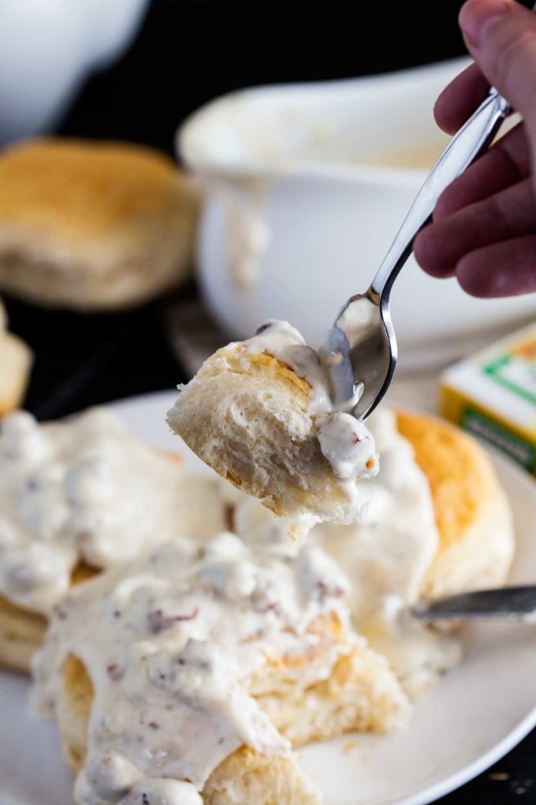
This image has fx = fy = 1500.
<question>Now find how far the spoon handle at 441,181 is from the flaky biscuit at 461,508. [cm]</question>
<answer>12.5 cm</answer>
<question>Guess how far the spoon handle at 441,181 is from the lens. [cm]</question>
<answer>38.4 cm</answer>
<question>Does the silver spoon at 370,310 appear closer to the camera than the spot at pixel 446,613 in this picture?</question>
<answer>yes</answer>
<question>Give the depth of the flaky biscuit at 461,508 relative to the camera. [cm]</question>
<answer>47.0 cm</answer>
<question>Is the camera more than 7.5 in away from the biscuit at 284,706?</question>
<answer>yes</answer>
